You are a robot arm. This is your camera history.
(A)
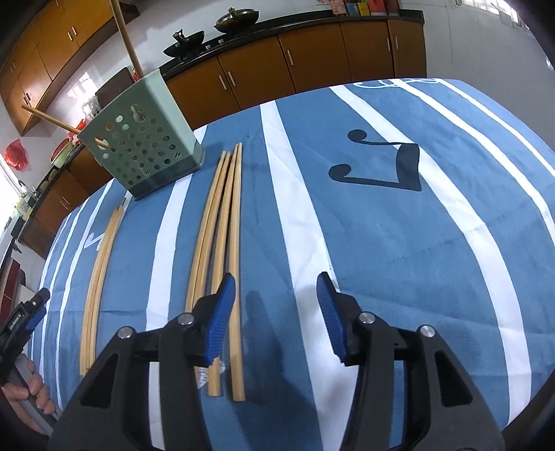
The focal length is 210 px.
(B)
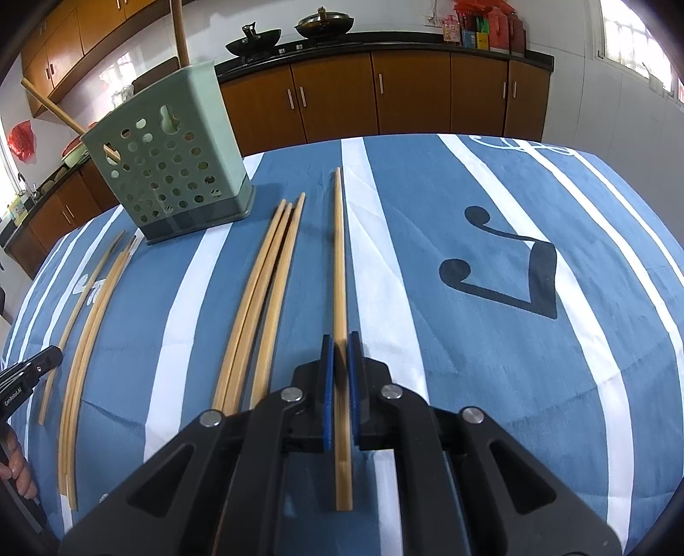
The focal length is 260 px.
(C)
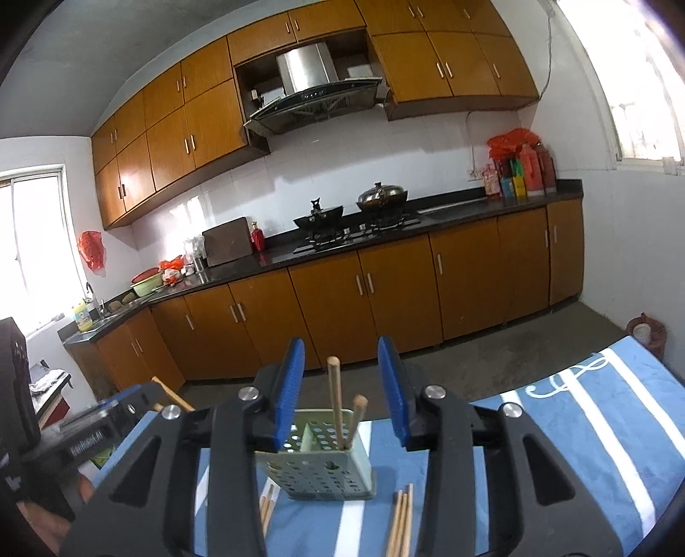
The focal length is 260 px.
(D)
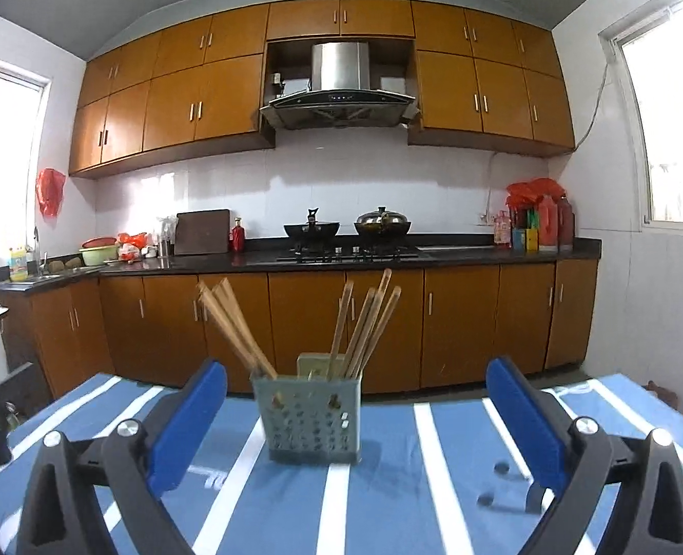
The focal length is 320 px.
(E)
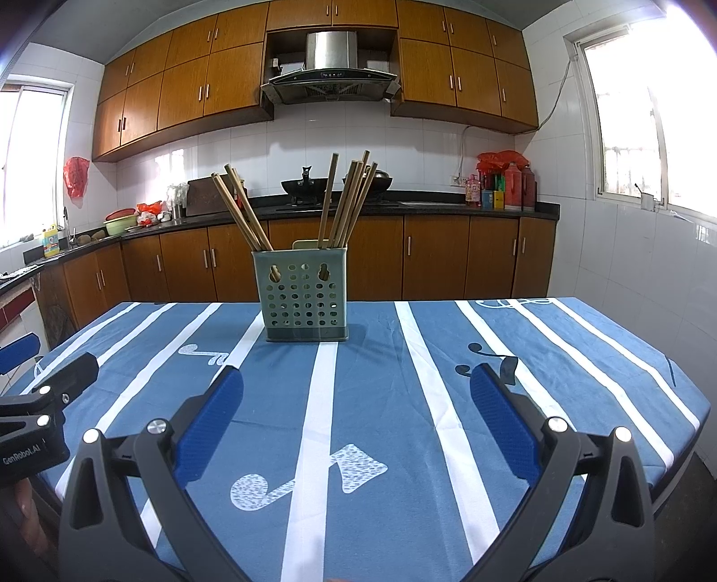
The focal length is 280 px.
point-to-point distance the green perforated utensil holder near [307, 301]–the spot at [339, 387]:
0.139 m
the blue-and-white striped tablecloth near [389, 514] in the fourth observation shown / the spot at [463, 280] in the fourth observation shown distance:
1.378 m
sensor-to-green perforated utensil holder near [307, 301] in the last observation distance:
0.397 m
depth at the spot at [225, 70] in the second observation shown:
1.200 m
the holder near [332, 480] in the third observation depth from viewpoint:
0.252 m
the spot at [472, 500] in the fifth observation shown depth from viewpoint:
0.162 m
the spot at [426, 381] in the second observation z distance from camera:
0.115 m
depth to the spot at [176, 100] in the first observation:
1.074 m
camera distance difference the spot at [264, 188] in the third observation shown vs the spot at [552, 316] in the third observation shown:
0.464 m
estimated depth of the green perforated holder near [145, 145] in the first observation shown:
0.218 m
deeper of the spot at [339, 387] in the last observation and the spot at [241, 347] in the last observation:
the spot at [241, 347] in the last observation
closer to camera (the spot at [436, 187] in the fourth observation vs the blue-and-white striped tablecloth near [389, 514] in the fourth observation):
the blue-and-white striped tablecloth near [389, 514] in the fourth observation
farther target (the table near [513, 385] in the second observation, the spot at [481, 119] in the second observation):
the spot at [481, 119] in the second observation
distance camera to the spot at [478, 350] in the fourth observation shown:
1.581 m
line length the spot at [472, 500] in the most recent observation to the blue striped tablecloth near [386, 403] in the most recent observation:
0.147 m
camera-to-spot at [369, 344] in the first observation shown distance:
0.062 m
